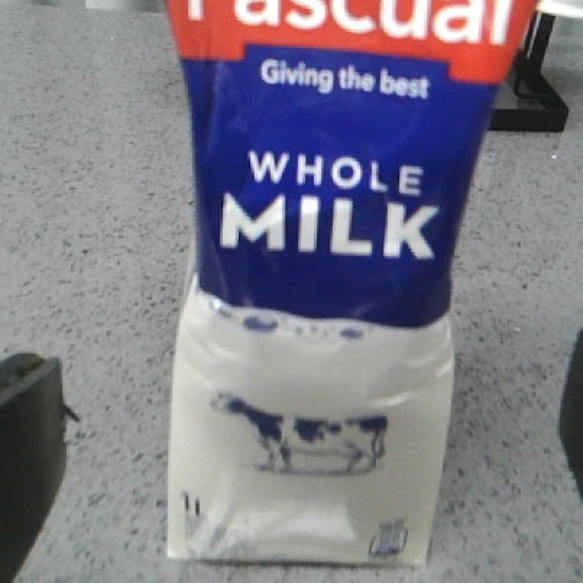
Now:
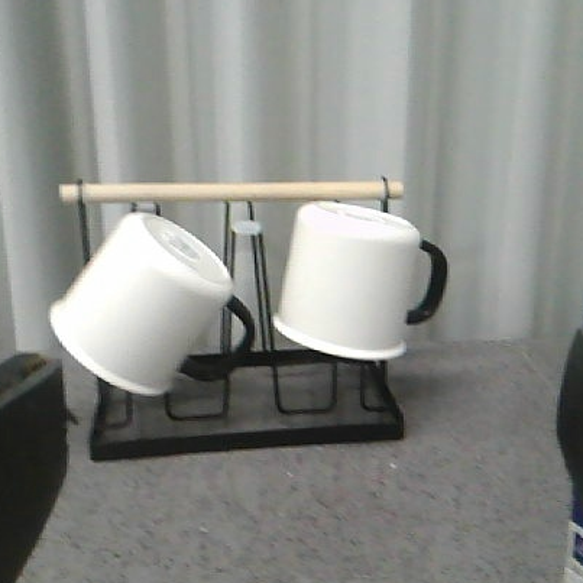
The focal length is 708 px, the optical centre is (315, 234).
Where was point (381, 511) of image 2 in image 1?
[552, 202]
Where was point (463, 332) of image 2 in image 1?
out of view
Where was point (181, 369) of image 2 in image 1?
hidden
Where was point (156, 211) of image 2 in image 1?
out of view
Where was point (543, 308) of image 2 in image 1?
out of view
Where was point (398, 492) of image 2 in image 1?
[569, 185]
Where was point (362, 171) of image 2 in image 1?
out of view
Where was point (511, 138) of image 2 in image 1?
out of view
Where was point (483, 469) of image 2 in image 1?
out of view
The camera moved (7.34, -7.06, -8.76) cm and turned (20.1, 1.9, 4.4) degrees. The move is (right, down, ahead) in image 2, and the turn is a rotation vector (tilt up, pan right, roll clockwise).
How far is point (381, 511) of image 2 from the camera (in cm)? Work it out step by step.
Match in image 1: (552, 202)
Lens distortion: small
Without the rotation = (552, 202) rotated by (-20.1, -1.9, -4.4) degrees = (542, 438)
Shift in x = 542 - 381 = 161 px
Pixels from centre = 542 - 315 = 227 px
Depth = (focal length * move right - pixels from centre * move ahead) / shift = (708 * 7.34 - 227 * (-8.76)) / 161 = (5196.72 - (-1988.52)) / 161 = 7185.24 / 161 = 44.6 cm
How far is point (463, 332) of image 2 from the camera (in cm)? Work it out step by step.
Match in image 1: out of view, so can't triangulate
Estimated depth ~ 71.4 cm
